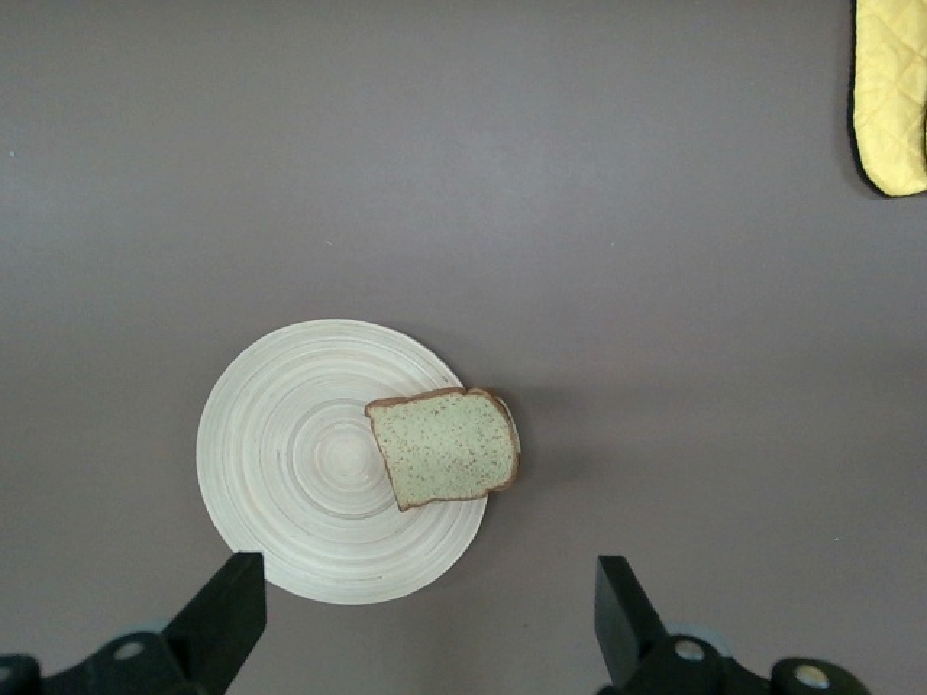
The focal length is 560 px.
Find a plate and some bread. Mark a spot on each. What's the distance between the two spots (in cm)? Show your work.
Plate: at (294, 484), depth ≈ 60.0 cm
Bread: at (449, 440), depth ≈ 53.7 cm
Gap in the image plane ≈ 17.8 cm
Depth gap = 60.0 - 53.7 = 6.3 cm
Straight-line distance = sqrt(gap in the image plane^2 + depth gap^2) = sqrt(17.8^2 + 6.3^2) = 18.9 cm
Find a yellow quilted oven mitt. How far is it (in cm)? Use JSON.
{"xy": [890, 87], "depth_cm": 49.5}
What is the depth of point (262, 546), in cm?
60.5
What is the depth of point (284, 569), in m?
0.607
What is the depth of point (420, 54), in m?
0.528
